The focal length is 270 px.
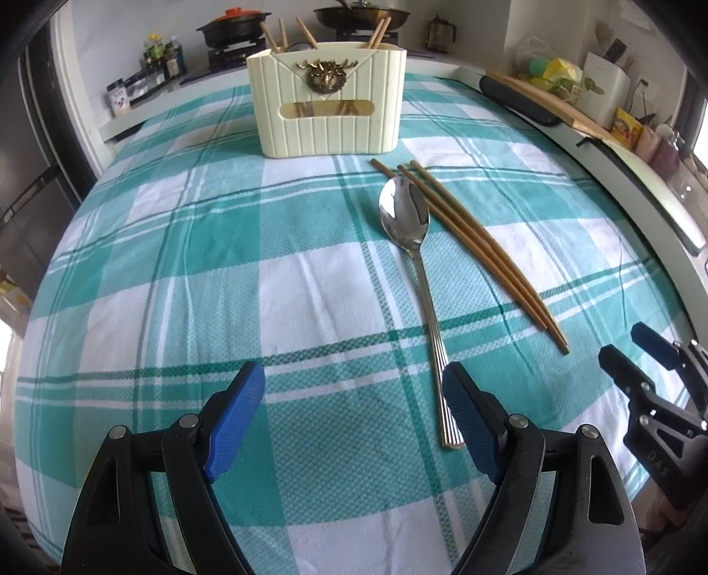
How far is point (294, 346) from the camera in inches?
6.22

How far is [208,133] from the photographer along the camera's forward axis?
0.344 metres

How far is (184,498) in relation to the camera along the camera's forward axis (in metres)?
0.040

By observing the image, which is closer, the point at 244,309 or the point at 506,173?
the point at 244,309

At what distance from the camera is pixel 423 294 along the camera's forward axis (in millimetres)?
177

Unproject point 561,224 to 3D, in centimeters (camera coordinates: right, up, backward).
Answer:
(23.2, 7.6, -23.0)

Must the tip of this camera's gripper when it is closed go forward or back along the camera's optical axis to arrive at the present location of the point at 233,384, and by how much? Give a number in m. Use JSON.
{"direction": "back", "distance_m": 0.040}

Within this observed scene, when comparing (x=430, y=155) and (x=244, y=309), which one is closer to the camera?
(x=244, y=309)

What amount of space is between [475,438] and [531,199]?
287mm

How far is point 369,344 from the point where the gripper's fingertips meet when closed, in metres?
0.030

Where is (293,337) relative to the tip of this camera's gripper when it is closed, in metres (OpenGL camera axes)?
(-0.035, 0.008, -0.030)

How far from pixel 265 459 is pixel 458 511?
0.107m

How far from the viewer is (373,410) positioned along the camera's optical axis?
5.37 inches

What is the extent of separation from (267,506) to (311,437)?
0.047m

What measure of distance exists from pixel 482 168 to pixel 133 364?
0.393 m

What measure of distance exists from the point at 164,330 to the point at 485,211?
0.951 feet

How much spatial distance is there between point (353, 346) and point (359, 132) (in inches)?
8.91

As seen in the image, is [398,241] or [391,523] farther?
[398,241]

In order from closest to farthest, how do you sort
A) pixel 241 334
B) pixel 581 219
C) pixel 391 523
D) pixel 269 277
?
1. pixel 391 523
2. pixel 241 334
3. pixel 269 277
4. pixel 581 219

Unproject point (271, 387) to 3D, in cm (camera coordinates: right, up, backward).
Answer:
(-4.5, -5.3, -14.3)

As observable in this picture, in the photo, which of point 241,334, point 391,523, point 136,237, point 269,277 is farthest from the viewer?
point 136,237

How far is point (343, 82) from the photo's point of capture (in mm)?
206

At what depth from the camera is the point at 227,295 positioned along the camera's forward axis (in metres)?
0.177

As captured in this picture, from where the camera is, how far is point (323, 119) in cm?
24.2

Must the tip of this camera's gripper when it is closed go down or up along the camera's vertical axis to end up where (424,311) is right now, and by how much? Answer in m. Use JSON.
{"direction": "up", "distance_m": 0.023}

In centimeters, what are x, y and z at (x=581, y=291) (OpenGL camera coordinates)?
(20.6, 0.1, -18.2)

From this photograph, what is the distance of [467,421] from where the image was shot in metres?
0.083
